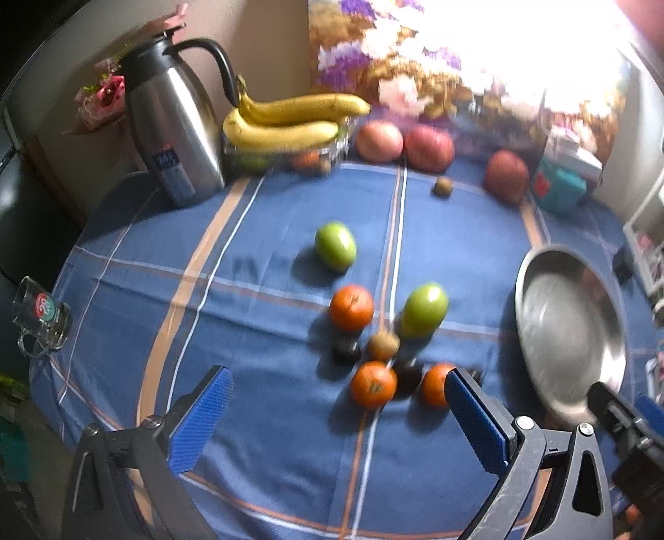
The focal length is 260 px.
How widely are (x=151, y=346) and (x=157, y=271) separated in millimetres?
101

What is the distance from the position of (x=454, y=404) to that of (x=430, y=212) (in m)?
0.262

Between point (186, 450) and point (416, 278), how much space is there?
0.810 ft

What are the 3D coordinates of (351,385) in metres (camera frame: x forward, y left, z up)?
(0.196, -0.012, -0.075)

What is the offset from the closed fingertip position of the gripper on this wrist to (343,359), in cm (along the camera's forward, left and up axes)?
(8.1, -0.6, -2.3)

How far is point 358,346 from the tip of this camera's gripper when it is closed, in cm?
8.6

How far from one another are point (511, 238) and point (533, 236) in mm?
49

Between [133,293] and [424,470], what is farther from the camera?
[133,293]

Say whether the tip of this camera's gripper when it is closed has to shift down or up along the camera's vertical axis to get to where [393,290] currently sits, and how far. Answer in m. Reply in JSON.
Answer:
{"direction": "up", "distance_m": 0.036}

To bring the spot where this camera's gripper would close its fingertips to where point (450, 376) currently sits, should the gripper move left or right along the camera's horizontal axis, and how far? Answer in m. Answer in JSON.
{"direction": "right", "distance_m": 0.050}

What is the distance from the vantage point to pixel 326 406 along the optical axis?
204 mm

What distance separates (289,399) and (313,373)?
3.2 centimetres

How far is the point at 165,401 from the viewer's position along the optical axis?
201mm

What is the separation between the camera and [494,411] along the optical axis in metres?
0.069

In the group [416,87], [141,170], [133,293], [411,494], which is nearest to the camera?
[411,494]

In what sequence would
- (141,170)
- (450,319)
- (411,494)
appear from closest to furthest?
1. (411,494)
2. (450,319)
3. (141,170)

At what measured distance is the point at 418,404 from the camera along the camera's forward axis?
201 millimetres

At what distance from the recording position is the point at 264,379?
215 mm

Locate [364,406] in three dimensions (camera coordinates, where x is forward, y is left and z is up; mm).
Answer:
(203, -24, -98)

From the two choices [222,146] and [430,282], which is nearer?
[430,282]

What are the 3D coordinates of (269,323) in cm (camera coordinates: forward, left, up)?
(24.0, 6.4, -3.1)

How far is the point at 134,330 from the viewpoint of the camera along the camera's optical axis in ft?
0.776

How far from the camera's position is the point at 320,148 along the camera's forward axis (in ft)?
0.935

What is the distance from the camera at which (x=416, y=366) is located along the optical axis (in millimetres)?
202

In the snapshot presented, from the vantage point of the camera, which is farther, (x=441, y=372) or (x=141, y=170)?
(x=141, y=170)

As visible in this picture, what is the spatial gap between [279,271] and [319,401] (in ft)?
0.453

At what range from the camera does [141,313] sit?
0.807ft
